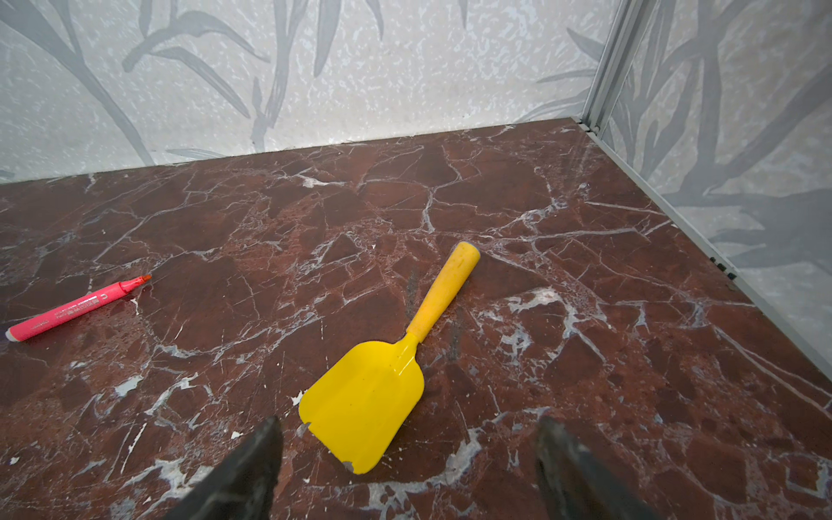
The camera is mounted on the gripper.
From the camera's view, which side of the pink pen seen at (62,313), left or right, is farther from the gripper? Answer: Left.
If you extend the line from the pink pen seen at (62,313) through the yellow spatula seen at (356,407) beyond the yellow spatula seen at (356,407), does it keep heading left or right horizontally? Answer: Right.
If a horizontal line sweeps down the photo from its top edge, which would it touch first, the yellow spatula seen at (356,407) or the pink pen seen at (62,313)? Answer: The pink pen.
